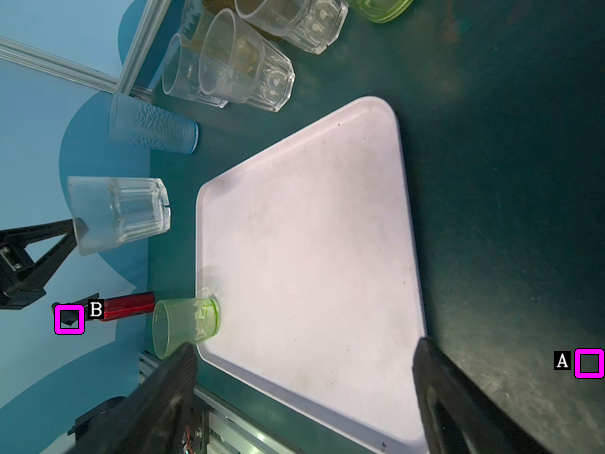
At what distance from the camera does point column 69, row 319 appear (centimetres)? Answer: ~55.1 cm
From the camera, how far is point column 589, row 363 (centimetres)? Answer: ~14.0 cm
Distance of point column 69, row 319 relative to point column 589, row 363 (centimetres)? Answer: ~77.4 cm
